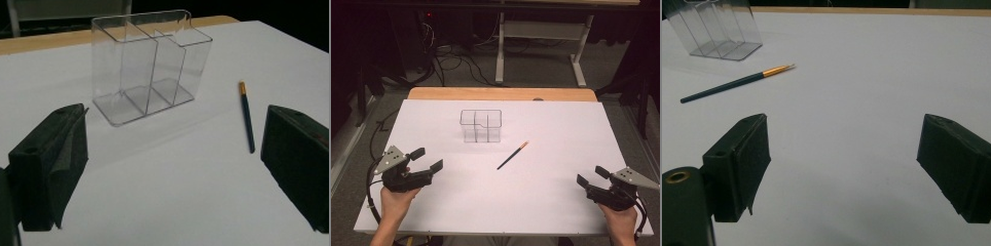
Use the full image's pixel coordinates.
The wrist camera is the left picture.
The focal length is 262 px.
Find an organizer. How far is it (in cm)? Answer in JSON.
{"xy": [150, 65], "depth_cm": 26.5}
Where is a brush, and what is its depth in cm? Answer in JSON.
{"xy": [245, 114], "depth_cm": 33.9}
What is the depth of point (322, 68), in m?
0.50
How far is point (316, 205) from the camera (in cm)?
7.2
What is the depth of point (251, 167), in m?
0.27
